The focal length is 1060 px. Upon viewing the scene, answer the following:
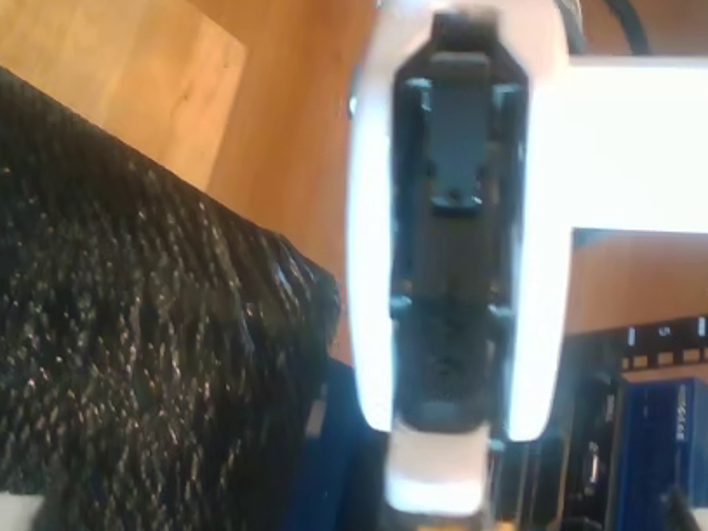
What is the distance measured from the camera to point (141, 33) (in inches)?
29.12

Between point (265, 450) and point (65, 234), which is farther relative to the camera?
point (265, 450)

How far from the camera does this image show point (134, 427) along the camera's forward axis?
1.899ft

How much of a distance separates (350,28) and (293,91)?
239 millimetres

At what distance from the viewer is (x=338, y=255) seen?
2.08 metres

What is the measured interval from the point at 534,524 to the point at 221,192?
4.523 ft

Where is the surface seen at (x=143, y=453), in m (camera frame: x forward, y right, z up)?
(0.581, -0.114, -0.102)

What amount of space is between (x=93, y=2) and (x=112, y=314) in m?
0.25

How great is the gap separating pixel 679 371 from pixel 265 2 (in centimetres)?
160.0

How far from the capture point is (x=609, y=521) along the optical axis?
57.3 centimetres

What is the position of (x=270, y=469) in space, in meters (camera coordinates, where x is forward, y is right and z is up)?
(0.645, -0.051, -0.123)

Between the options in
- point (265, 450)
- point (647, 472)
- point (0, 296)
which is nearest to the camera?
point (0, 296)

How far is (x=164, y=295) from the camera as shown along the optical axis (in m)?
0.60

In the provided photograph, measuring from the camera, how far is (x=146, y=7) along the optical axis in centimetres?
74.6

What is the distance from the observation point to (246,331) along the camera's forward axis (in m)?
0.64

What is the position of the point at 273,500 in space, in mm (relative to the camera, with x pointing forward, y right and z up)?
(646, -48, -142)

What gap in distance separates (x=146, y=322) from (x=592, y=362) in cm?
25.9

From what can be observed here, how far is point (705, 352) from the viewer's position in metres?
0.59

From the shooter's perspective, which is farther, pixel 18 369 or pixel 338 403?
pixel 338 403

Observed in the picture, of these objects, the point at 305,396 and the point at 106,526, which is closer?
the point at 106,526

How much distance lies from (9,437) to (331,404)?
26.5cm

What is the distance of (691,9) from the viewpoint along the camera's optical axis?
107.75 inches

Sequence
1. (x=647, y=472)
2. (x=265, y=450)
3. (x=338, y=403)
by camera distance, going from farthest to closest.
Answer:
1. (x=338, y=403)
2. (x=265, y=450)
3. (x=647, y=472)
